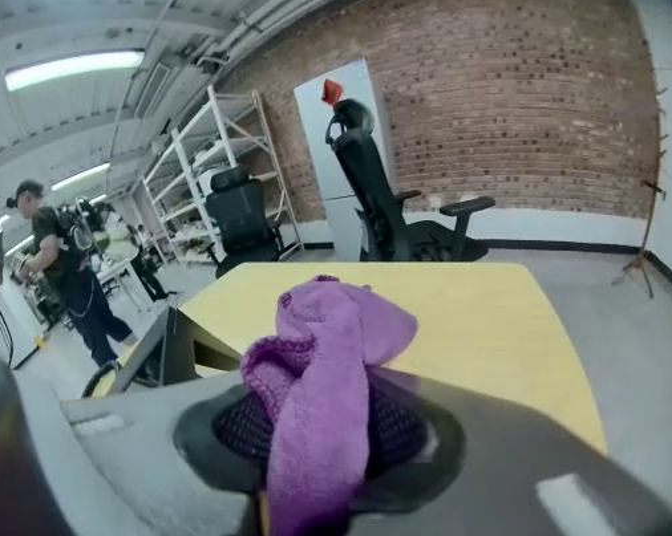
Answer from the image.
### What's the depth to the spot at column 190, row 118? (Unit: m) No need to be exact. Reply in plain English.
Relative to the camera, the spot at column 190, row 118 sits at a depth of 2.2 metres.

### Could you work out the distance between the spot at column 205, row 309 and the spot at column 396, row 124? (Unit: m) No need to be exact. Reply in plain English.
Measured point to point, the spot at column 205, row 309 and the spot at column 396, row 124 are 1.9 metres apart.

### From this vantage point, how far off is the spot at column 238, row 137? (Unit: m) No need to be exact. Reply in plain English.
From the look of it, the spot at column 238, row 137 is 2.1 metres from the camera.

